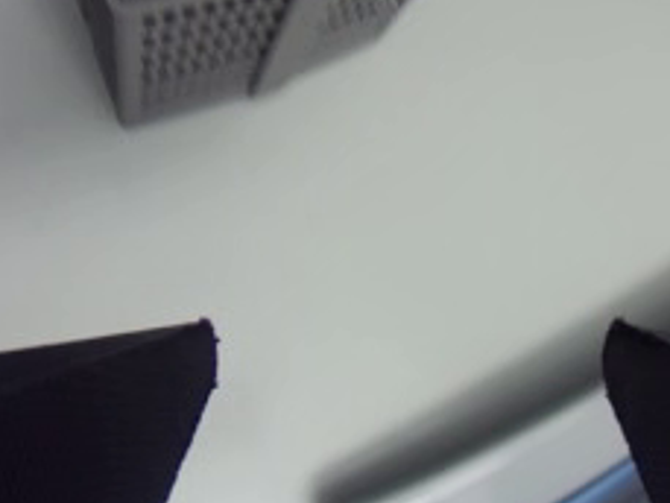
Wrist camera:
I want to know how far the spot at <65, 258> is from the camera. Answer in a sentence. Answer: Relative to the camera, the spot at <65, 258> sits at a depth of 27.9 cm.
Which is further off, the spot at <650, 176> or the spot at <4, 30>? Answer in a sentence. Answer: Of the two, the spot at <650, 176> and the spot at <4, 30>, the farther is the spot at <650, 176>.
Give me the range from the camera to the spot at <396, 68>. Answer in a sentence. Answer: From where the picture was taken, the spot at <396, 68> is about 34.1 cm away.
